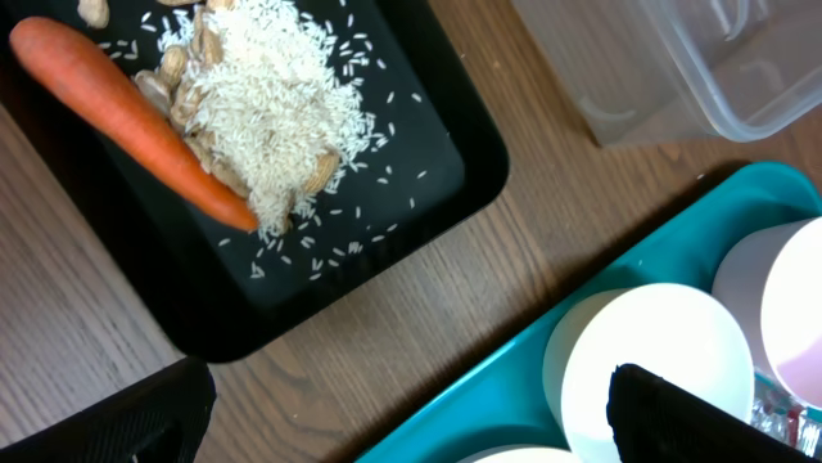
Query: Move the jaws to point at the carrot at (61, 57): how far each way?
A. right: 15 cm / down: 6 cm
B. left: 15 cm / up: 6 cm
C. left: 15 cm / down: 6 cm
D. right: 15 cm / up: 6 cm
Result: B
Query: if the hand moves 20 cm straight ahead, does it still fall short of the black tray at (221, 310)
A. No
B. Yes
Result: A
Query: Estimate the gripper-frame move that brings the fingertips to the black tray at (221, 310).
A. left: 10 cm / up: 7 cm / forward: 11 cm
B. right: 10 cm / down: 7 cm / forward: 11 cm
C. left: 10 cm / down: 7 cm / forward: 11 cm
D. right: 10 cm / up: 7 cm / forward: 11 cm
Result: C
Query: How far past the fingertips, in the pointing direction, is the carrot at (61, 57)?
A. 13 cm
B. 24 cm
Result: A
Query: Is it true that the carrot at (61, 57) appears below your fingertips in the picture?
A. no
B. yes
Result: A
